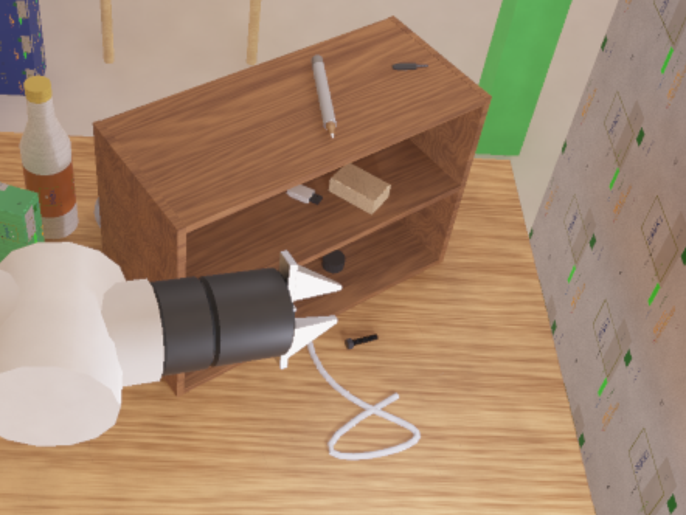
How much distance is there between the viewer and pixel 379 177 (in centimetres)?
117.9

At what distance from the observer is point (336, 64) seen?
3.597ft

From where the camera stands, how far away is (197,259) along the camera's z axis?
3.474 feet

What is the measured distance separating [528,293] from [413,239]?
162 mm

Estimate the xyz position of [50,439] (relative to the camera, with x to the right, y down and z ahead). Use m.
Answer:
(-0.205, 0.127, 0.682)

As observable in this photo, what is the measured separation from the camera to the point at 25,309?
0.646 meters

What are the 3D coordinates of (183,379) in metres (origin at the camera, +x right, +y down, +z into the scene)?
(-0.177, 0.135, 1.091)

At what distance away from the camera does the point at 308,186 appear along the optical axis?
3.785ft

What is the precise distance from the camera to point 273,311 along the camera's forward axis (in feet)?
2.357

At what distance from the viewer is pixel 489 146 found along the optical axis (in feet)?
8.054

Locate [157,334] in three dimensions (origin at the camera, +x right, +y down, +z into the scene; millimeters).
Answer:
(-129, 53, 680)

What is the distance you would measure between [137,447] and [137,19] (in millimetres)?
1874

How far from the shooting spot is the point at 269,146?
993 millimetres

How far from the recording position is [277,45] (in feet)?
8.783
